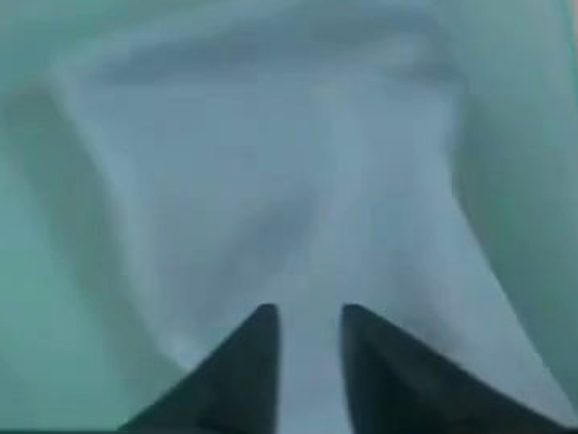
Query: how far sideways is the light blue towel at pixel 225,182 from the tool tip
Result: left: 21 millimeters
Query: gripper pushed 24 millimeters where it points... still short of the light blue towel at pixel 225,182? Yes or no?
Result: yes
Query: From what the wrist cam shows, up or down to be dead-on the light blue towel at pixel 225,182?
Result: up
